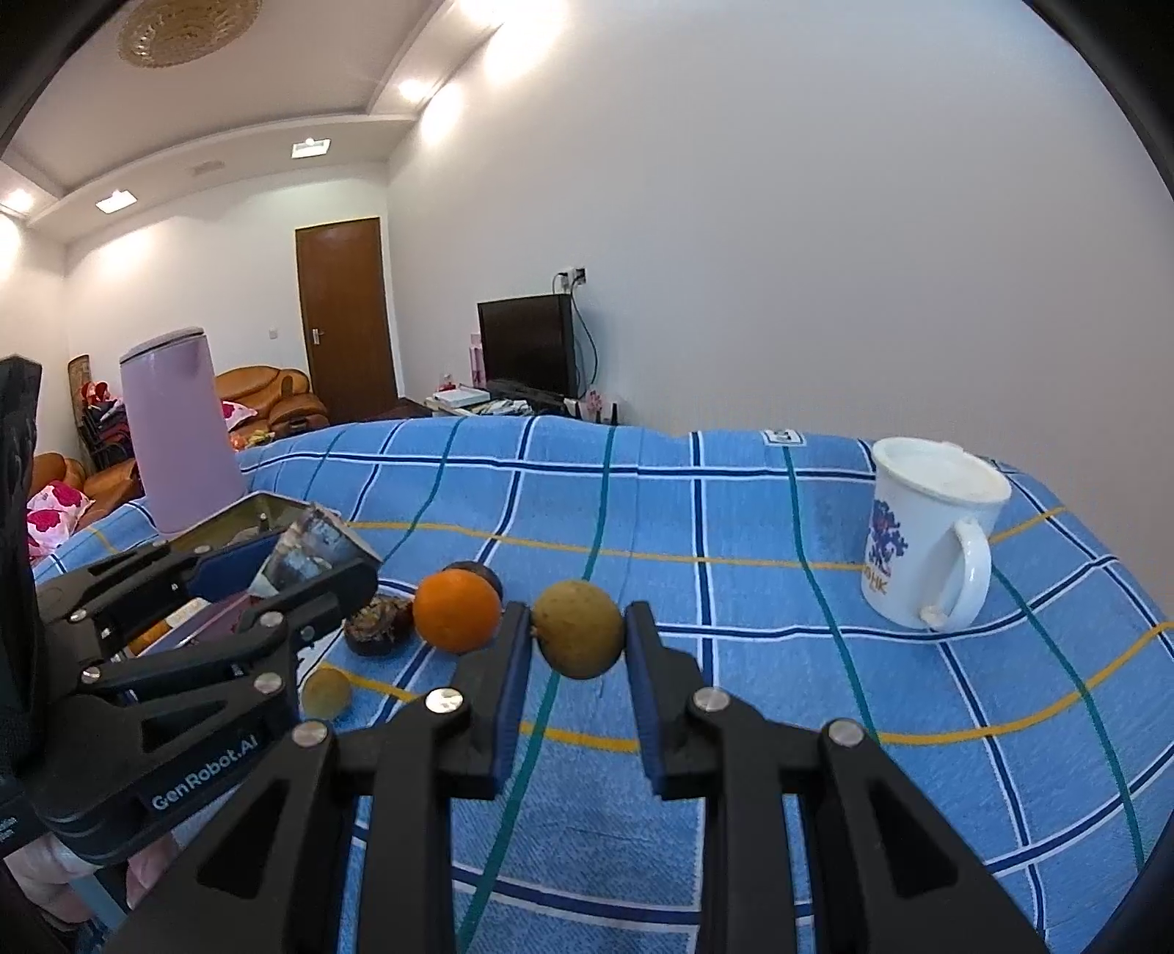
The yellow-brown fruit located at (577, 617) or the white printed mug, which one's closer?
yellow-brown fruit
How wide is the yellow-brown fruit located at (577, 617), for grasping purposes? Measure in cm.
2.2
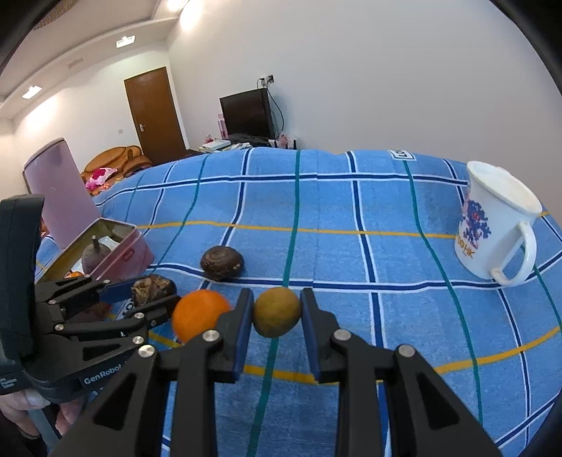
The orange located at (197, 311) or the dark fruit located at (221, 262), which one's closer?
orange
How wide is the dark fruit located at (221, 262), for grasping purposes? Measure in cm.
4.0
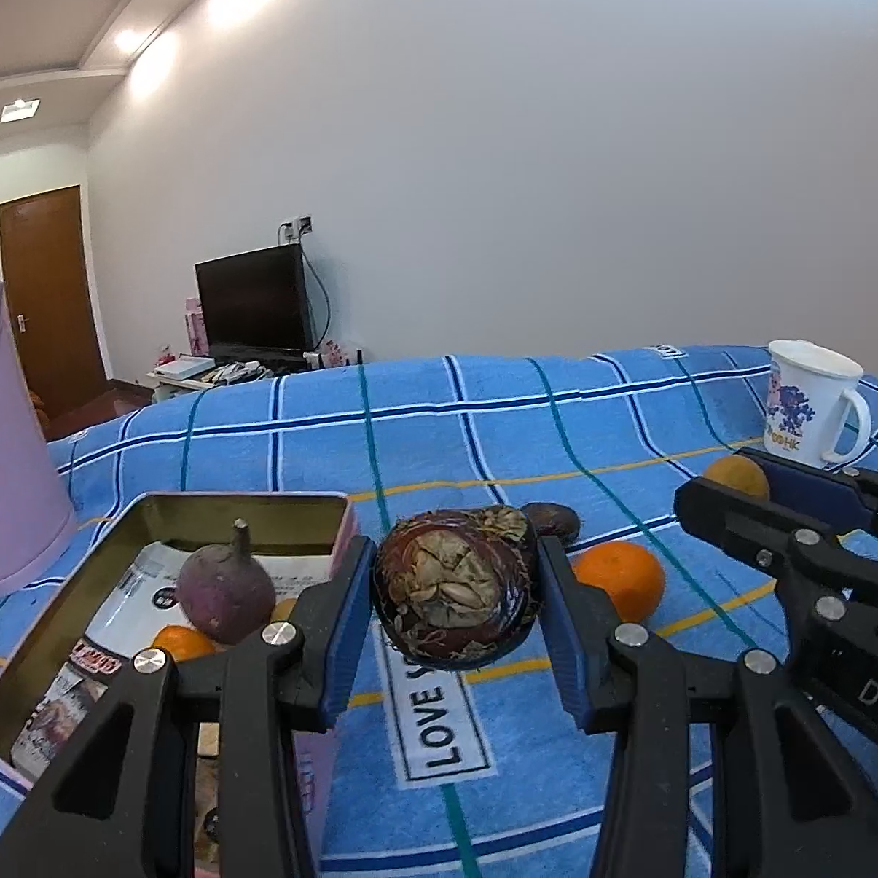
How wide is the dark round fruit located at (455, 576), for grasping purposes? Measure in cm.
4.0
